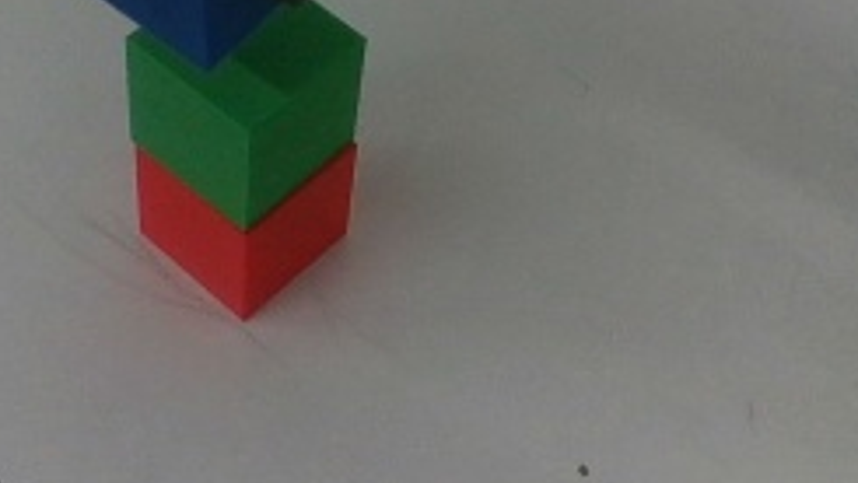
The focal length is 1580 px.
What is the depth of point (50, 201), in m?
0.54
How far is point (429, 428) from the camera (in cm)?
49.5
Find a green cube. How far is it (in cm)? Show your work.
Pixel: (246, 120)
Opposite edges: (137, 139), (354, 100)
Apparent span = √((354 - 137)² + (139 - 100)²) = 220 px
Actual span ≈ 6.7 cm
Depth = focal length · actual span / apparent span = 1580 · 6.7 / 220 = 48.1 cm
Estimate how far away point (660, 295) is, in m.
0.53
